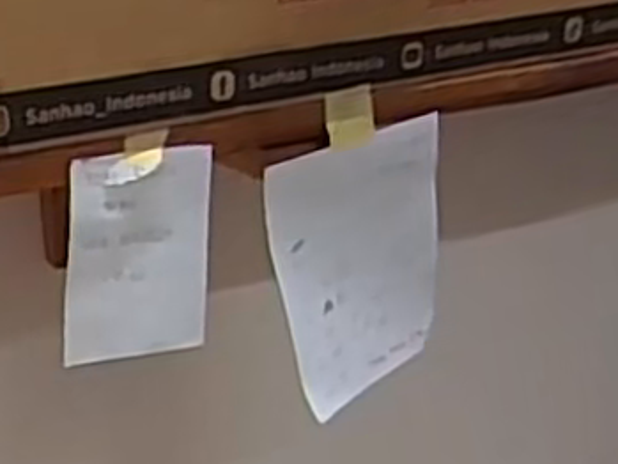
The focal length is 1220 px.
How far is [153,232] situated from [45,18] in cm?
12.6

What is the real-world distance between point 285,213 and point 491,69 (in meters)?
0.150

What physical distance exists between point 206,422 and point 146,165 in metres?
0.534

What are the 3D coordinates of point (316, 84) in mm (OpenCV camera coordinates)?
(2, -75, 631)

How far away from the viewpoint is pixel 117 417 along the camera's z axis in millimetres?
1062

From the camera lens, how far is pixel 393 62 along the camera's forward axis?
655 mm

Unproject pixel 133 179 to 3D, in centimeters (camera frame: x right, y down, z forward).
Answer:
(-8.4, -2.5, 57.9)

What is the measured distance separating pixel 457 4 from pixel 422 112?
60 millimetres

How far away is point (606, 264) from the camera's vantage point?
1492 millimetres

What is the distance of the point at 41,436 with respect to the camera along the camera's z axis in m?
1.044

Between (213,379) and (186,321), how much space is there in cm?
45.2

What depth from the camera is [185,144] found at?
23.36 inches

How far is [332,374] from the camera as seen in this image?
674mm

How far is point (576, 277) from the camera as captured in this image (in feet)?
4.893

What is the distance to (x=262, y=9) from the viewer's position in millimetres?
597

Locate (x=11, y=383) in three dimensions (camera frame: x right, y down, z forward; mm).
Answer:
(-255, 131, 1026)

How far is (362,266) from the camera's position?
0.685 metres

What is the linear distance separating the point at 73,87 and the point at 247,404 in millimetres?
578
